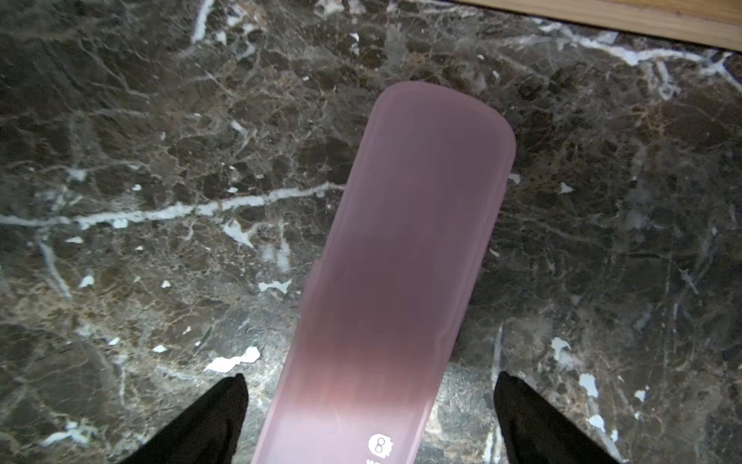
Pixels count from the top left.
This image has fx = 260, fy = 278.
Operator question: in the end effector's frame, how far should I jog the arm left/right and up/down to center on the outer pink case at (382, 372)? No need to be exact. right 1 cm and down 2 cm
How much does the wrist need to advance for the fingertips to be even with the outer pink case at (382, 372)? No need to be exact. roughly 2 cm
